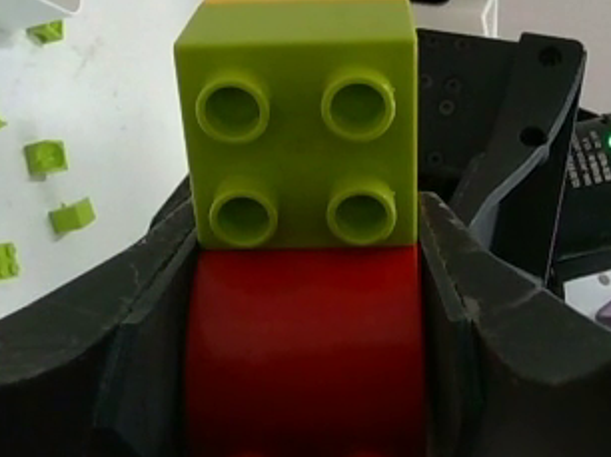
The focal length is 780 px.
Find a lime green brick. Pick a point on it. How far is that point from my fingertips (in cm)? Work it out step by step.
Where the fingertips would meet: pixel (330, 204), depth ≈ 14.9 cm
Lime green brick: pixel (298, 88), depth ≈ 10.5 cm
Ahead = object depth − fingertip depth = 10.5 − 14.9 = -4.4 cm
Right of the fingertips ≈ -0.3 cm
Down from the fingertips ≈ -2.0 cm
Distance = √(ahead² + right² + down²) = √((-4.4)² + (-0.3)² + (-2.0)²) = 4.8 cm
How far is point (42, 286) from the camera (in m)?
0.382
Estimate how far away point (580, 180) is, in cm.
31.0
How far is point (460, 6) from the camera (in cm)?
29.2
